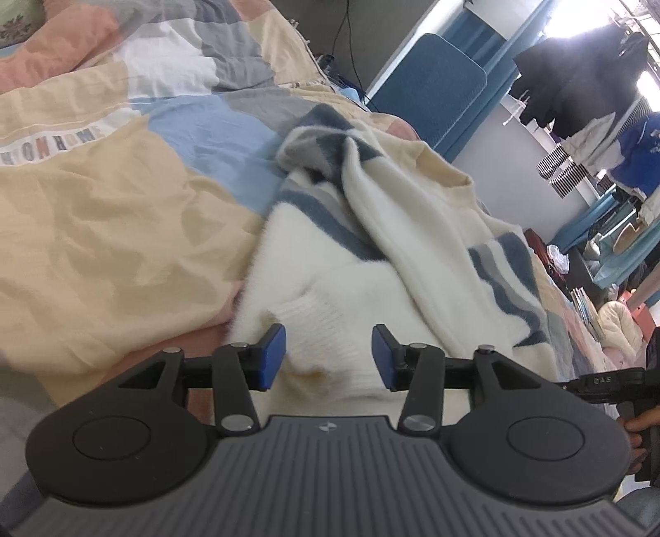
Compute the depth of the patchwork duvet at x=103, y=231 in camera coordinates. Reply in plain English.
Roughly 16.9 cm from the viewpoint.

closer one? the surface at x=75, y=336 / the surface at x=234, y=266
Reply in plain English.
That's the surface at x=75, y=336.

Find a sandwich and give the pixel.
I can't answer that: there isn't a sandwich in the photo.

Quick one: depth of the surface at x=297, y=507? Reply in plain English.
Close to 3.9 cm.

